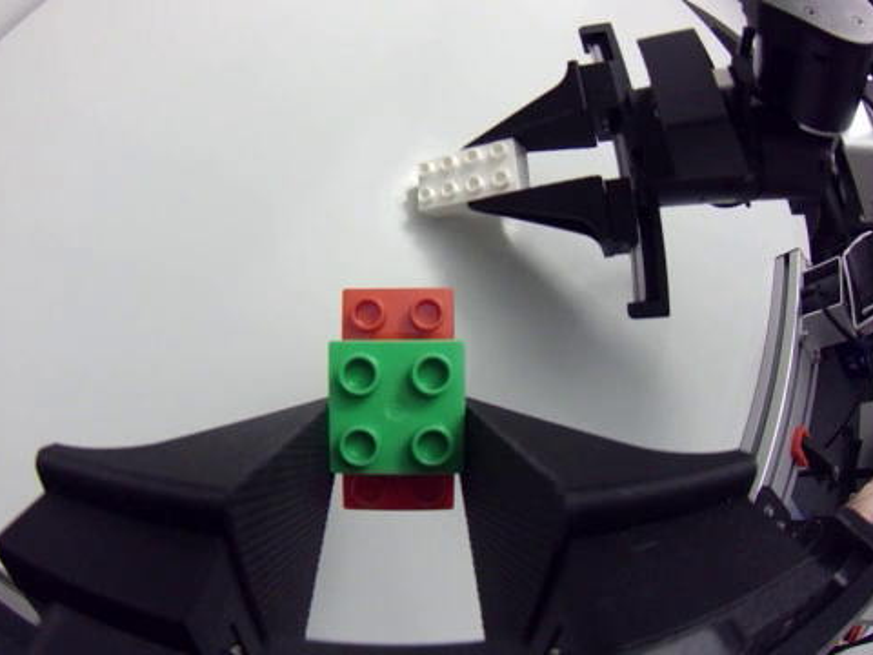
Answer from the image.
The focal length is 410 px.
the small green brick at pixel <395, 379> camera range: 10 cm.
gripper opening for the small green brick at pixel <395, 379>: 3 cm.
